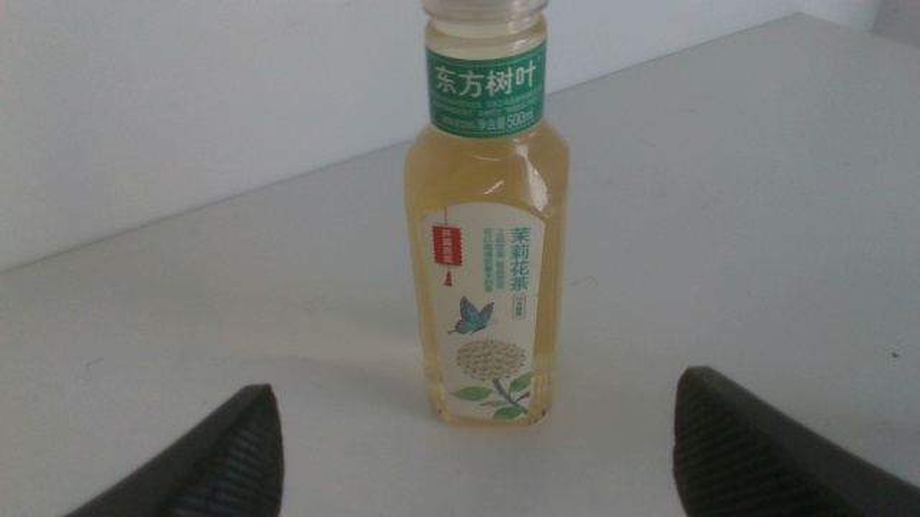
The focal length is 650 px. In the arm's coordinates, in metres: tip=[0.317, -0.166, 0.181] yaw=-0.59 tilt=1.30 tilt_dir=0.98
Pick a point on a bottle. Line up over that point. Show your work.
Bottle: pixel (486, 160)
Spot straight below the gripper: below the image
Gap right in the image ≈ 0.006 m
Gap up in the image ≈ 0.116 m
Image right, in the arm's axes = (cos(yaw), sin(yaw)) = (cos(-0.59), sin(-0.59)) = (0.831, -0.556)
Image up, in the arm's axes = (-sin(yaw), cos(yaw)) = (0.556, 0.831)
Move = gap right * image right + gap up * image up = 0.006 * (0.831, -0.556) + 0.116 * (0.556, 0.831) = (0.069, 0.093) m
New position = tip + move = (0.317, -0.166) + (0.069, 0.093) = (0.386, -0.073) m
Length of the move = sqrt(0.069^2 + 0.093^2) = 0.116 m
Lined up before moving (within 0.02 m)? 0.116 >= 0.02, so no
